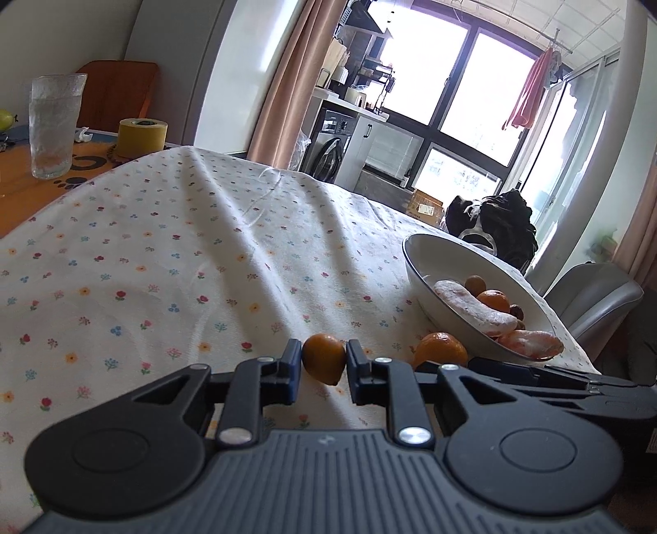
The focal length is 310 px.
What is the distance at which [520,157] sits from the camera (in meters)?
2.075

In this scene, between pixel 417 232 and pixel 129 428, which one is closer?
pixel 129 428

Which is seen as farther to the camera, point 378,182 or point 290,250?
point 378,182

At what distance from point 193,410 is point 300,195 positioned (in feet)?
1.268

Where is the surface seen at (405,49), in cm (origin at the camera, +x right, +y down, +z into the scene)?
(76.2, -211.3, 222.9)

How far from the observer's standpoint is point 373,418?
0.526 feet

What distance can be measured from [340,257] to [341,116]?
1702 mm

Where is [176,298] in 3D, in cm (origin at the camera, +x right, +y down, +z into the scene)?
(-9.6, 1.6, 18.2)

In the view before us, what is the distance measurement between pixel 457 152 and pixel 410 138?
45.5 cm

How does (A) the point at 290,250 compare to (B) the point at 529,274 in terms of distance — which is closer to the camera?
(A) the point at 290,250

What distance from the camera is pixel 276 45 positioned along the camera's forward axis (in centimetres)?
88.7

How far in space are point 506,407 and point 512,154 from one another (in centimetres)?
289.3

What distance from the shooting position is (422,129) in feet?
8.128

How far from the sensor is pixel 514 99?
1.946 m

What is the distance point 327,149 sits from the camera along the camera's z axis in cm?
172.2

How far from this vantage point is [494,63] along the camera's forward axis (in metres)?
1.902

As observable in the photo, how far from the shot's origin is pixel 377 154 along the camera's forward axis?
275.0 centimetres

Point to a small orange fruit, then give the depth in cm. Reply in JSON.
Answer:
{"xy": [323, 359], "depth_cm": 13.0}
